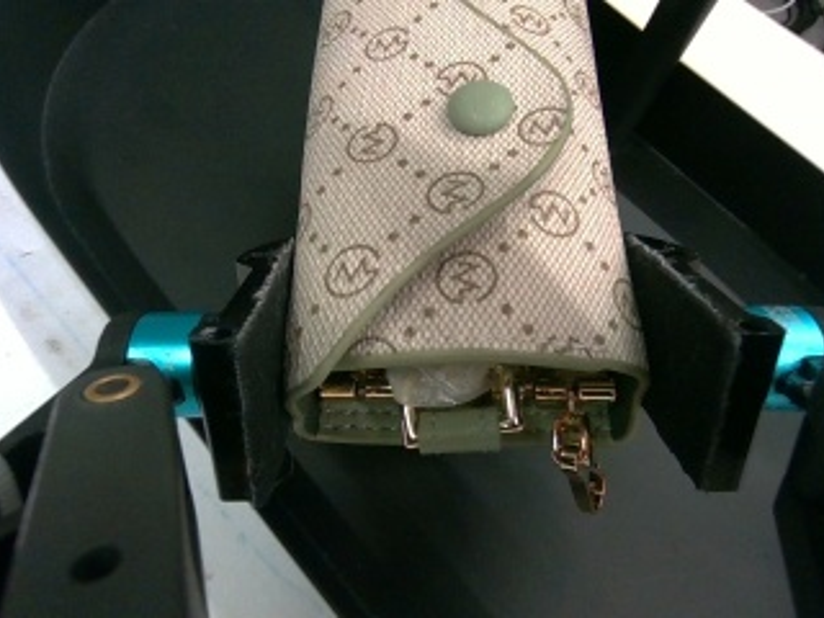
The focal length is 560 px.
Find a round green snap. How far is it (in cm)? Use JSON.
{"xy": [482, 106], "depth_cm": 9.1}
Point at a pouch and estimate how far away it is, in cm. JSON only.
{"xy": [451, 233], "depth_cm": 8.5}
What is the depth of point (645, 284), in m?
0.09
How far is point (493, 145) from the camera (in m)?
0.09
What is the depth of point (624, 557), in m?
0.13
